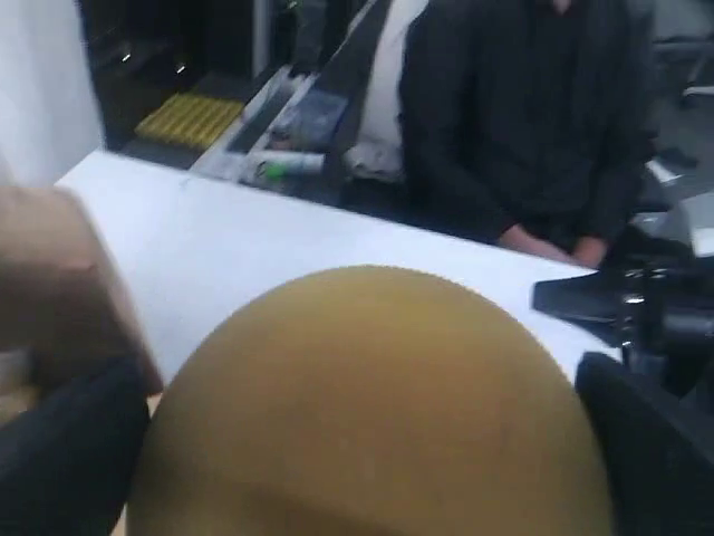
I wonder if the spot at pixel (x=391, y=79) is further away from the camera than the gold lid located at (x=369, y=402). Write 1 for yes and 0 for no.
1
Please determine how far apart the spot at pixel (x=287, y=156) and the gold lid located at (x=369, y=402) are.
1972 mm.
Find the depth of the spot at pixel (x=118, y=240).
692 mm.
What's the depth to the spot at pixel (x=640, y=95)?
1029 mm.
